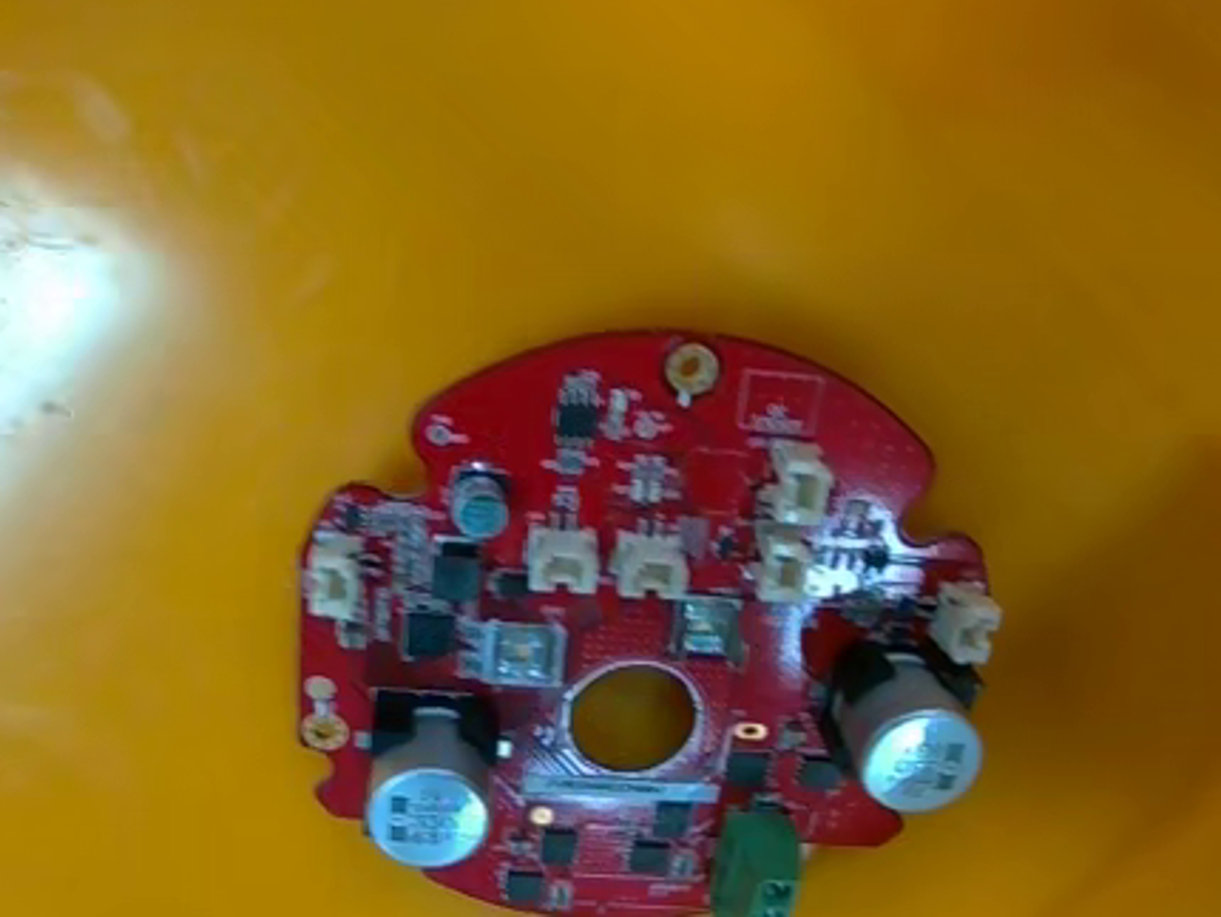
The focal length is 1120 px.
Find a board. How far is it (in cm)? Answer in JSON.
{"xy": [637, 631], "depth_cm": 14.8}
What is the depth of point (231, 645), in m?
0.158
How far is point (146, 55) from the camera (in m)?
0.134
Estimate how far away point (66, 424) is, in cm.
14.7
